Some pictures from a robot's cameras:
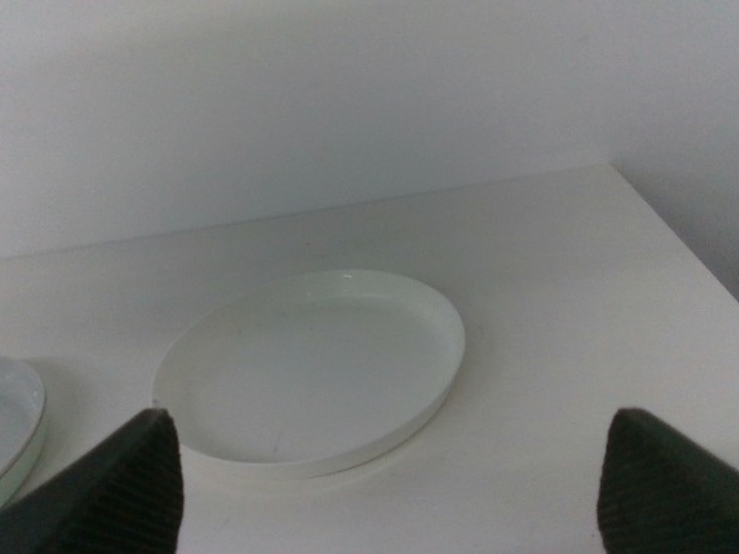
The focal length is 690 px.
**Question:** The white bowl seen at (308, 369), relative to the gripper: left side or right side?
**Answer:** left

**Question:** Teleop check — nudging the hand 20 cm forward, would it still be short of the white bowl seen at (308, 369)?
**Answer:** yes

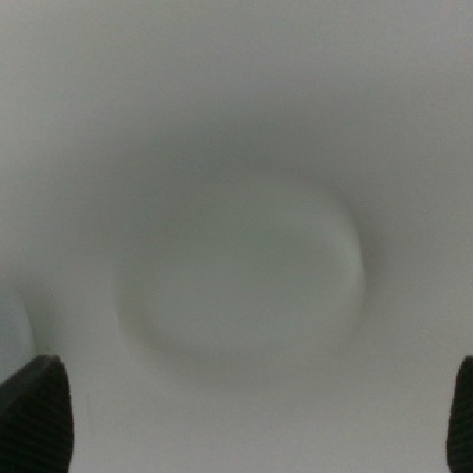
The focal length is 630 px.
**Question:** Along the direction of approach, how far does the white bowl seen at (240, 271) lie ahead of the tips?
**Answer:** 35.6 cm

